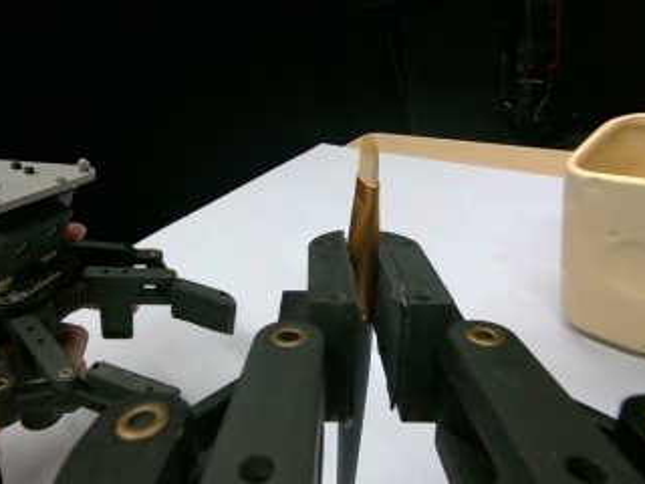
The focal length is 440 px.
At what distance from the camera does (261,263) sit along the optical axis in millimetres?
430

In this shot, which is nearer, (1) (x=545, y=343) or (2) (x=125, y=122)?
(1) (x=545, y=343)

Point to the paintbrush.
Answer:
(361, 228)

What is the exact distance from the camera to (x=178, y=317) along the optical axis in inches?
9.76

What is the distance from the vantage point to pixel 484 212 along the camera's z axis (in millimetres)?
407

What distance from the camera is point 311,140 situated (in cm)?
171.2

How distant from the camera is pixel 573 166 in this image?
0.218m

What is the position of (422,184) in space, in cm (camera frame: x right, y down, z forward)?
(11.1, -6.4, 48.7)

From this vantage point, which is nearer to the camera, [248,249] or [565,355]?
[565,355]

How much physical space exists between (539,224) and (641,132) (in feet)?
0.432

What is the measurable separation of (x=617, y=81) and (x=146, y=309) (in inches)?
76.20

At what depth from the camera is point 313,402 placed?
2.17 inches

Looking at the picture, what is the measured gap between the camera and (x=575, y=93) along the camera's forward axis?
1.821 meters

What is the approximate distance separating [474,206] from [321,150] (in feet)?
1.006

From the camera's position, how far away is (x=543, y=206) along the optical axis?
0.392m

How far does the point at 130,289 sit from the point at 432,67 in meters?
1.553

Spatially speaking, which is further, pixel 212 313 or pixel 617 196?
pixel 212 313

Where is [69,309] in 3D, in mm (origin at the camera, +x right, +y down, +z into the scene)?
(-136, 36, 235)
